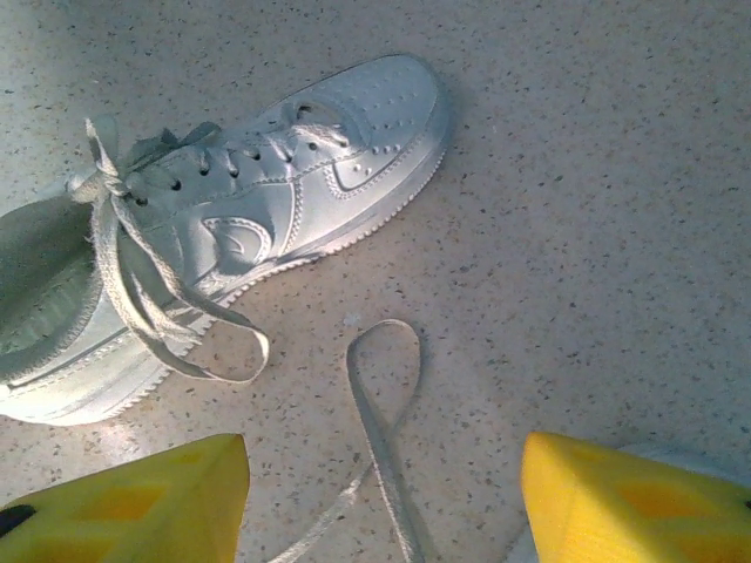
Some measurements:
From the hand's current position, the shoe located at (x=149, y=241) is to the left.
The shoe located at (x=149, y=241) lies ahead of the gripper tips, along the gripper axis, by 0.094m.
